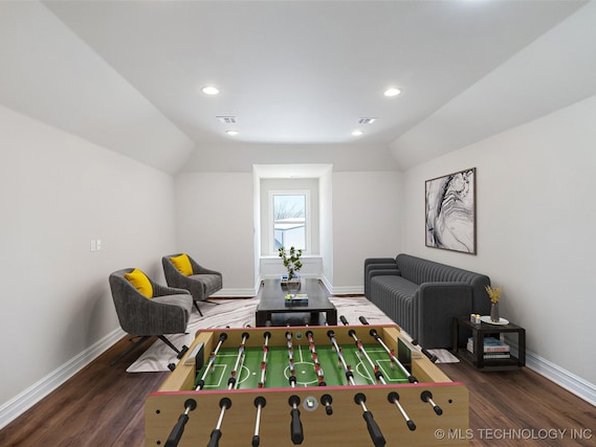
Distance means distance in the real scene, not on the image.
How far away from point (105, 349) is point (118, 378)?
0.78 m

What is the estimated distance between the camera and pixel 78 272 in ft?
9.20

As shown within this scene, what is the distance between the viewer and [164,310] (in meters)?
2.91

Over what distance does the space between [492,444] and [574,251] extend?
1.60 meters

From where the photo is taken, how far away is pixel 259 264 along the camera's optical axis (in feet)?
21.5

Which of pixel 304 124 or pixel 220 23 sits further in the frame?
pixel 304 124

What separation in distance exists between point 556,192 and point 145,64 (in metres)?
3.53

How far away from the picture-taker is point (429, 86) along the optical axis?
2.85 m

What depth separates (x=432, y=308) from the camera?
3.09 metres

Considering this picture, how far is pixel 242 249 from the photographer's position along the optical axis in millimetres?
5477

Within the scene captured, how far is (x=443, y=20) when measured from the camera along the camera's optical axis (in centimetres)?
191

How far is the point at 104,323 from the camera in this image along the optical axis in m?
3.22

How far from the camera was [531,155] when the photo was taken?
2.79m

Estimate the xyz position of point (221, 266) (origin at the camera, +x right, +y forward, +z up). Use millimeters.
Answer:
(-1408, 5452, -786)

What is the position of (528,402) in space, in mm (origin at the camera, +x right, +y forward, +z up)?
(1695, 2253, -1321)

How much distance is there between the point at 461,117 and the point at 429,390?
3166 millimetres

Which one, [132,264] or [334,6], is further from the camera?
[132,264]

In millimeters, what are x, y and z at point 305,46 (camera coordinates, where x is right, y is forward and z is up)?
(49, 2156, 1272)

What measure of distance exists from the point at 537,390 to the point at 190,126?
4.50 m

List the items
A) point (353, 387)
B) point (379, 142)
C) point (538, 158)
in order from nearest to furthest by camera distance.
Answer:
1. point (353, 387)
2. point (538, 158)
3. point (379, 142)

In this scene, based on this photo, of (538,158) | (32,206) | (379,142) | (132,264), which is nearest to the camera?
(32,206)

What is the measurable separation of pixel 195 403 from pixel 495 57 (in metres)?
2.96

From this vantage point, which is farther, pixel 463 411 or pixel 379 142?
pixel 379 142
